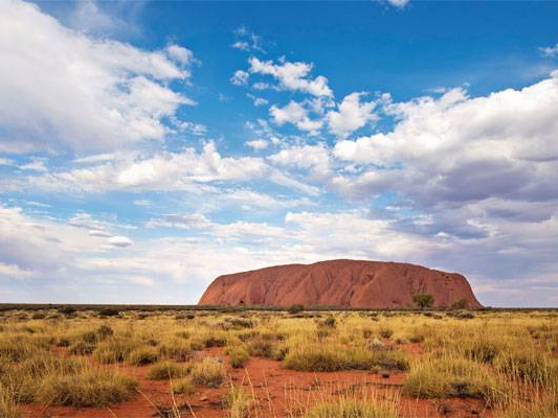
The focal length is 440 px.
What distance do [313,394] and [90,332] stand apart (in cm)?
1125

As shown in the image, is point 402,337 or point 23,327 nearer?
point 402,337

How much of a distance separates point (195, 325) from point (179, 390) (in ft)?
43.6

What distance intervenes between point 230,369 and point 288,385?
2.13 metres

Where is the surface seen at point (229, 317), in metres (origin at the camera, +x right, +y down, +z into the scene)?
(-3.48, 7.80, 31.15)

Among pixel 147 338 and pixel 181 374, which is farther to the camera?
pixel 147 338

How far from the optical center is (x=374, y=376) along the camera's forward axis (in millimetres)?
8295

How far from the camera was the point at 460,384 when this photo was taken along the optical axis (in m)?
6.83

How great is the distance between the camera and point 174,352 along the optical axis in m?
11.3

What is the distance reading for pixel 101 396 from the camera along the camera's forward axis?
21.5 ft

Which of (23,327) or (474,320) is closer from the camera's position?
(23,327)

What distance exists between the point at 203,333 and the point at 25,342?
5.45 m

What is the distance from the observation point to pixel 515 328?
54.0ft

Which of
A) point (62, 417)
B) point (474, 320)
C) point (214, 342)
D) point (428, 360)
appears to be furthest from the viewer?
point (474, 320)

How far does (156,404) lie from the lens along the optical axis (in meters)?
6.39

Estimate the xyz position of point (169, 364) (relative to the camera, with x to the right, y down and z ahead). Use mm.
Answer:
(-2165, 3095, 8653)

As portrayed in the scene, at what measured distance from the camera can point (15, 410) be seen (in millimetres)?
5263

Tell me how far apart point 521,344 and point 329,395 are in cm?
768

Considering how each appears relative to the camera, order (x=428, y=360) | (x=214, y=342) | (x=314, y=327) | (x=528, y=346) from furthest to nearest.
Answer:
(x=314, y=327) > (x=214, y=342) > (x=528, y=346) > (x=428, y=360)

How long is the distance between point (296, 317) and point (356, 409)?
89.9 ft

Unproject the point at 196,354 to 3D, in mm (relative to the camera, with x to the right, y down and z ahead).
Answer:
(-2139, 3823, 11363)

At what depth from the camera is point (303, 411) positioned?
5.58m

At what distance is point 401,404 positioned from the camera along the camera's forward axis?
6165 millimetres
